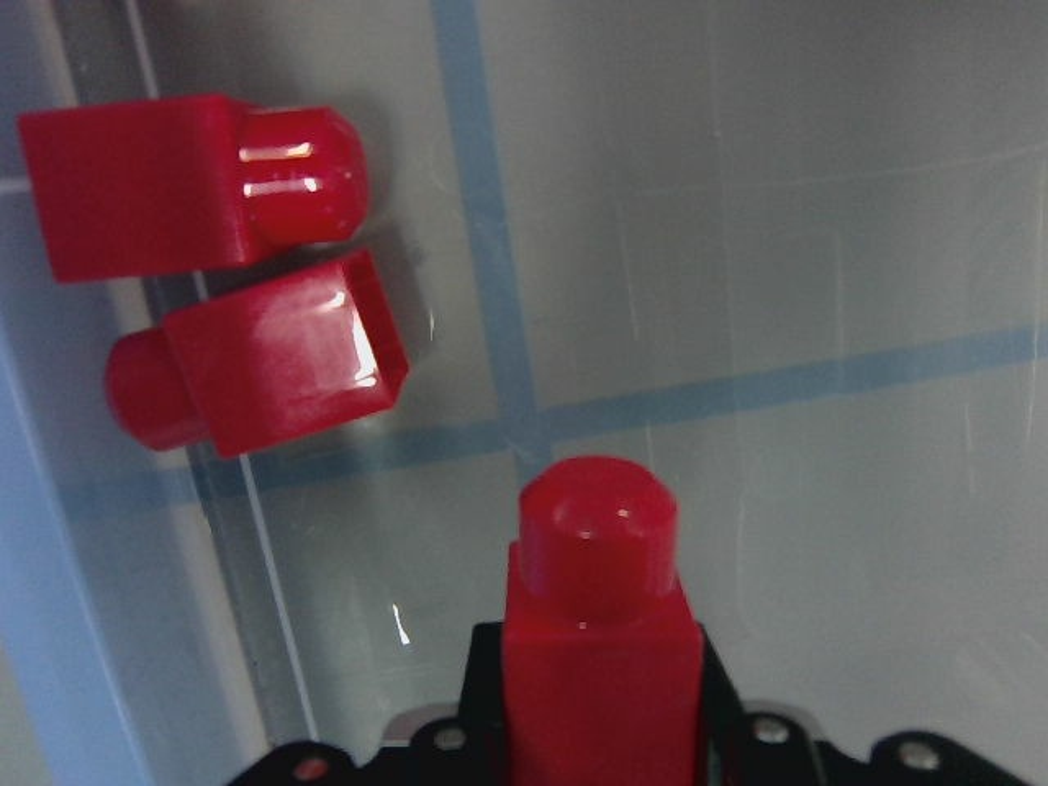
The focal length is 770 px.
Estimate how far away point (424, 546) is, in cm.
22.9
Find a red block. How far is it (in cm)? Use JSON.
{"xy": [285, 359], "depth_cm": 17.0}
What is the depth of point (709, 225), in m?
0.21
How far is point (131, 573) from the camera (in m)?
0.18
